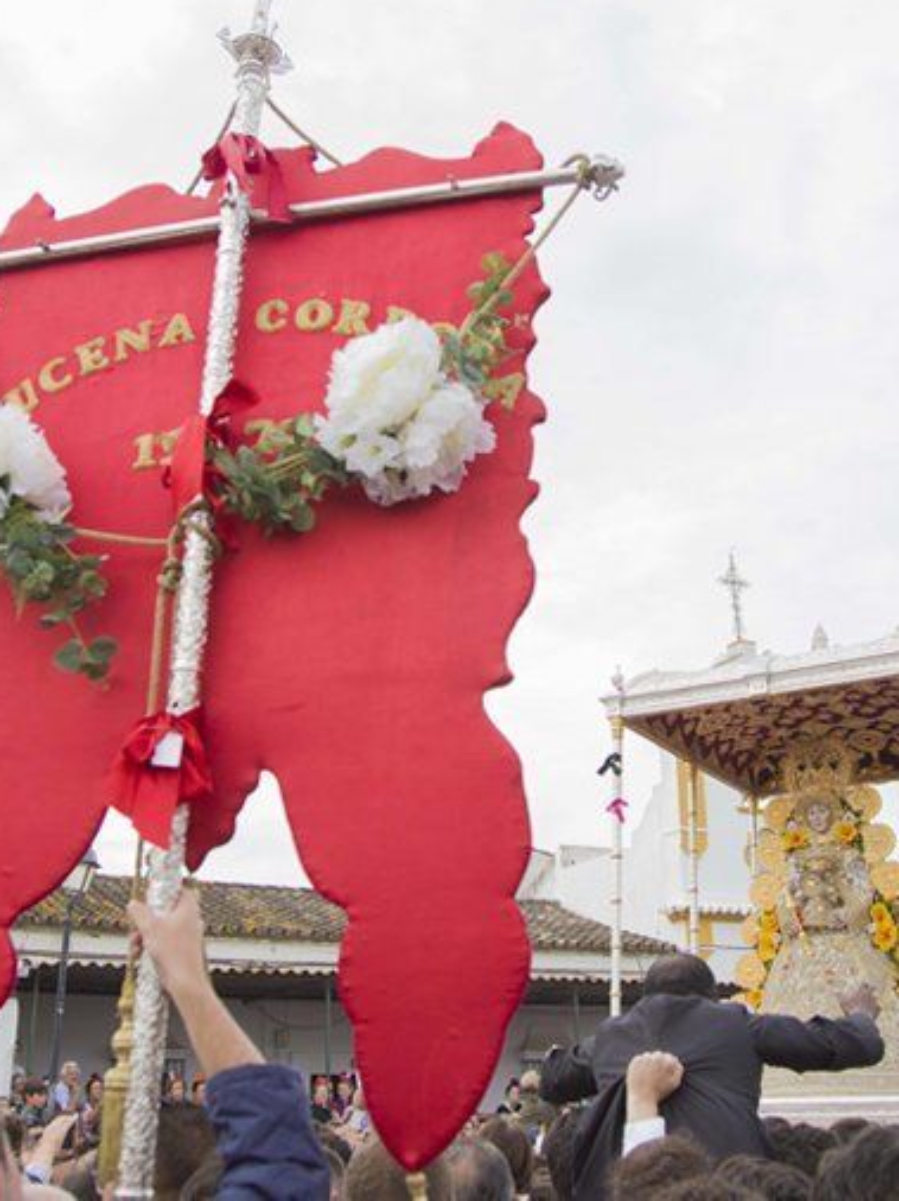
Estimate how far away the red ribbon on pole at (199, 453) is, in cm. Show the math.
Endpoints: (243, 383), (176, 515)
True span ≈ 32.9 cm
Span in the image = √((243 − 176)² + (515 − 383)²) = 148 px
Focal length ≈ 1380 px
Distance = focal length × true span / span in the image = 1380 × 32.9 / 148 = 306.8 cm
